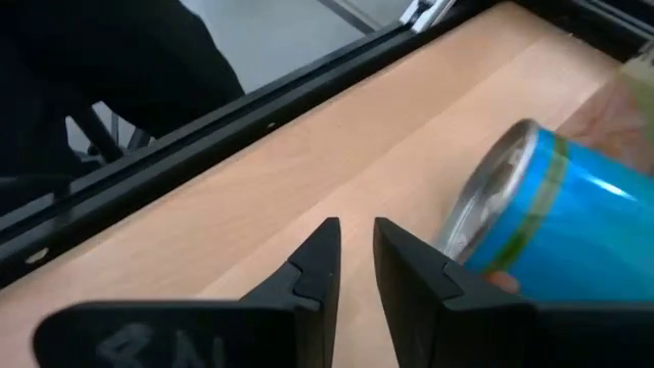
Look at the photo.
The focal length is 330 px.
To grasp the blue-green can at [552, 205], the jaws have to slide right.
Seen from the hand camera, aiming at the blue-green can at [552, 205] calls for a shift up.
